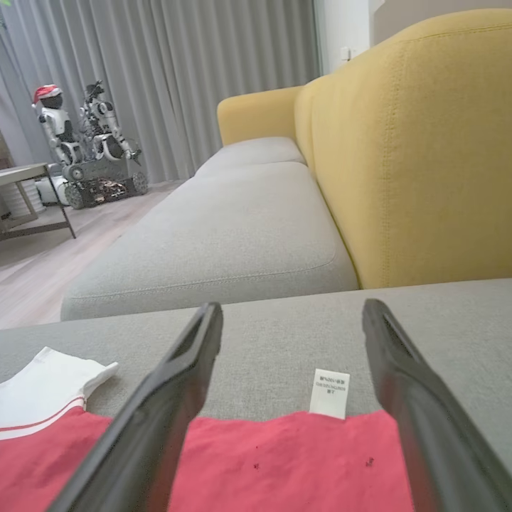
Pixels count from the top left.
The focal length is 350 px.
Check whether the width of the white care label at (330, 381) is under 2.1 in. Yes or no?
yes
